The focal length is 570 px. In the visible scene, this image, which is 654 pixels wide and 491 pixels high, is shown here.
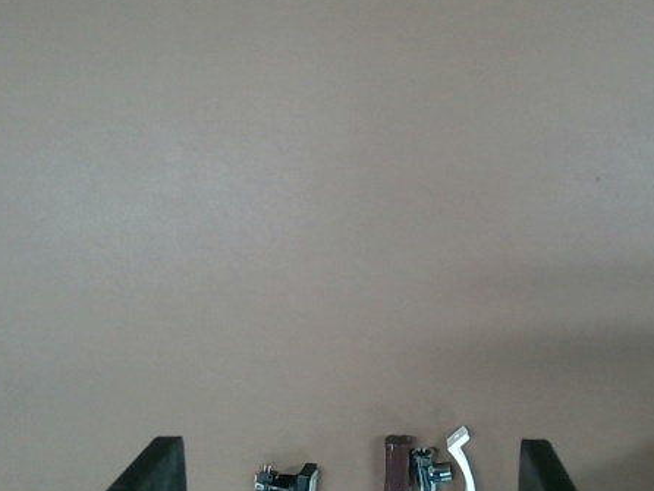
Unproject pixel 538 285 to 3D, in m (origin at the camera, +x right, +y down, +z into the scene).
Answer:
(0.229, 0.043, 0.594)

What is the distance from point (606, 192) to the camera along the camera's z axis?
58.6 centimetres

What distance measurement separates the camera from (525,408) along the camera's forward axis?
599mm

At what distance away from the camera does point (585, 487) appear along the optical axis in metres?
0.597

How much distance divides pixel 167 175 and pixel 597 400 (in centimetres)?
52.4

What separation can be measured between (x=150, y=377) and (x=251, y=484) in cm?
15.9

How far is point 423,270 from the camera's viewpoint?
0.603m

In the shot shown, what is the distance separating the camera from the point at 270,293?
616 mm

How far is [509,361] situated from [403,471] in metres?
0.162

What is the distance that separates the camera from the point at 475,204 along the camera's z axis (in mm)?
597

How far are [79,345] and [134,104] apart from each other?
261 millimetres

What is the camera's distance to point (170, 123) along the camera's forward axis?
0.617 metres

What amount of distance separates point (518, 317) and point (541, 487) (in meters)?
0.504

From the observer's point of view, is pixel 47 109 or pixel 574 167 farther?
pixel 47 109

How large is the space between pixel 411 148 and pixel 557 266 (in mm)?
203

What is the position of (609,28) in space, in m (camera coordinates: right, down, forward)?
(0.302, -0.233, 0.581)

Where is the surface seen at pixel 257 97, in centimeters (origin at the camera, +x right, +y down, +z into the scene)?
(-7.2, -15.5, 61.0)

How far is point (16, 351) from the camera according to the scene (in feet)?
2.089

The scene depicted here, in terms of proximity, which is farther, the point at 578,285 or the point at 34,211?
the point at 34,211

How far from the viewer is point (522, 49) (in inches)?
23.15
